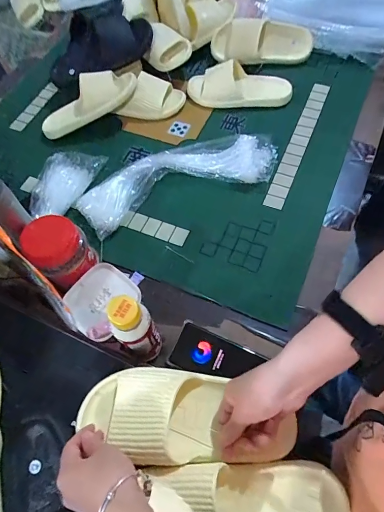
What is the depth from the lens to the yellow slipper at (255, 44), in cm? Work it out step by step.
Opposite edges: (211, 41), (312, 41)
Physical size across the view ≈ 26.7 cm
Size in pixels = 312 − 211 = 101 px
Focal length ≈ 340 px
Depth = focal length × physical size ÷ size in pixels = 340 × 26.7 ÷ 101 = 89.9 cm
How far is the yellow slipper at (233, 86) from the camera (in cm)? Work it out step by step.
Opposite edges: (186, 88), (291, 85)
Physical size across the view ≈ 25.8 cm
Size in pixels = √((291 − 186)² + (88 − 85)²) = 105 px
Depth = focal length × physical size ÷ size in pixels = 340 × 25.8 ÷ 105 = 83.5 cm
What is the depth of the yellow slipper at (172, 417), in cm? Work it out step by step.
Opposite edges: (75, 420), (296, 418)
Physical size across the view ≈ 25.9 cm
Size in pixels = √((296 − 75)² + (420 − 418)²) = 221 px
Depth = focal length × physical size ÷ size in pixels = 340 × 25.9 ÷ 221 = 39.8 cm
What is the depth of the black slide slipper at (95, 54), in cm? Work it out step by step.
Opposite edges: (52, 67), (153, 34)
Physical size across the view ≈ 26.8 cm
Size in pixels = √((153 − 52)² + (67 − 34)²) = 106 px
Depth = focal length × physical size ÷ size in pixels = 340 × 26.8 ÷ 106 = 86.0 cm
